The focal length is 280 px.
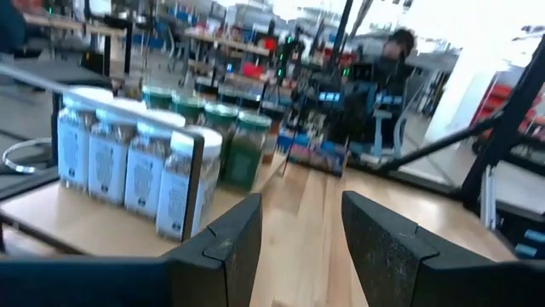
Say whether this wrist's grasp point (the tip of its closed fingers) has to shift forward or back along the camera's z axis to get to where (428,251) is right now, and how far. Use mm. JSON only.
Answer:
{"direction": "back", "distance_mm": 49}

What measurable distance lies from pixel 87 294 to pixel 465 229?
665mm

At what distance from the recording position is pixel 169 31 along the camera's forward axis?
385.9cm

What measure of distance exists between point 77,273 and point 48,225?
27.7 cm

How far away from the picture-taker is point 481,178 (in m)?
0.698

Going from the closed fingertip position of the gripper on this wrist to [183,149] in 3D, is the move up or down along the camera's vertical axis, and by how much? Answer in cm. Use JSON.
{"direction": "up", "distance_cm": 2.5}

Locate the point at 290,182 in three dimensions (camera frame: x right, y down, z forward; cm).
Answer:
(3.2, 5.2, 53.9)

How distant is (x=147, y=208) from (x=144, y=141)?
2.81 inches

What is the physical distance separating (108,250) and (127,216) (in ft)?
0.170

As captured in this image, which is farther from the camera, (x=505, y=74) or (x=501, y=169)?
(x=505, y=74)

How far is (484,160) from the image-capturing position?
2.276 feet

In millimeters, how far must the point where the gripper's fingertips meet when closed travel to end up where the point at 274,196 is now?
370

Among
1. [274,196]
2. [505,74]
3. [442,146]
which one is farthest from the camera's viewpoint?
[505,74]

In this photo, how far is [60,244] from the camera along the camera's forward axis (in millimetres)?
234

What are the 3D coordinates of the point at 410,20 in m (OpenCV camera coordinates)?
(1.856, -1.847, 3.717)

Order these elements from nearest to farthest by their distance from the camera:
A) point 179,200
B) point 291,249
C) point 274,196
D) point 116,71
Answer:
point 179,200, point 291,249, point 274,196, point 116,71

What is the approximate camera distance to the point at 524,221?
725 millimetres

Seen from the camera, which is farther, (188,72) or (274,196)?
(188,72)

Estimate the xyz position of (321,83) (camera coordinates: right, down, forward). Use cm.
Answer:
(10.5, -16.1, 61.8)

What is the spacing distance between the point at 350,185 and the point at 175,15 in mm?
4054

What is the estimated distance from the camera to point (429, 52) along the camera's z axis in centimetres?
368.5

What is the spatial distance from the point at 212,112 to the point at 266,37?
11.752ft

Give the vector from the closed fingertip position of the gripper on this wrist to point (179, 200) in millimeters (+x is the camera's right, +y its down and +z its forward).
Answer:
(-100, 23, 151)

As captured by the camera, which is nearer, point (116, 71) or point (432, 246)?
point (432, 246)

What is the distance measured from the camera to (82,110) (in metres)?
0.266

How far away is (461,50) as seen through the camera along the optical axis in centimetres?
355.0

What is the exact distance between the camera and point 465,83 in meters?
3.545
